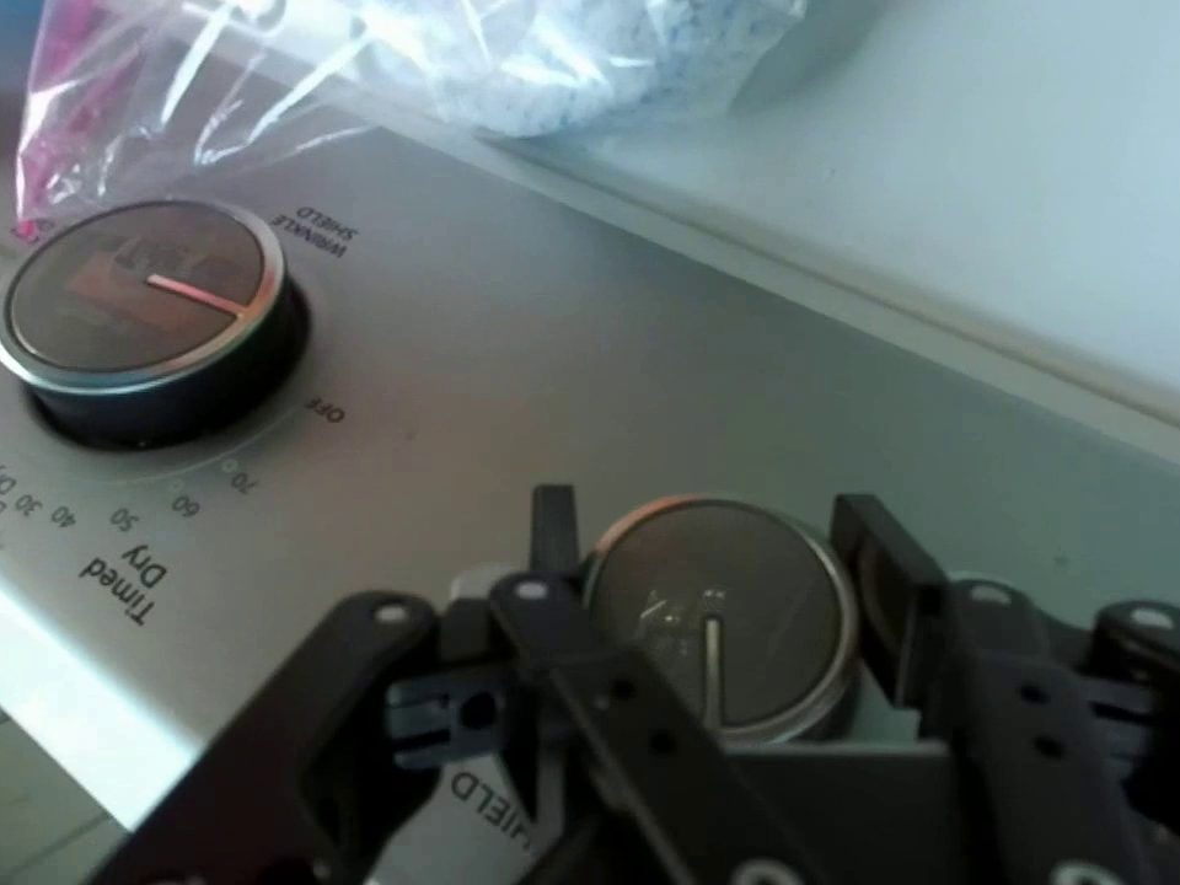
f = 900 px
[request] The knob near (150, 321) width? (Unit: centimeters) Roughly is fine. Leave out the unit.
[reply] 6
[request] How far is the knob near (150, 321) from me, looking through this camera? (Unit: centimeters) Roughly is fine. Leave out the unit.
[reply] 20
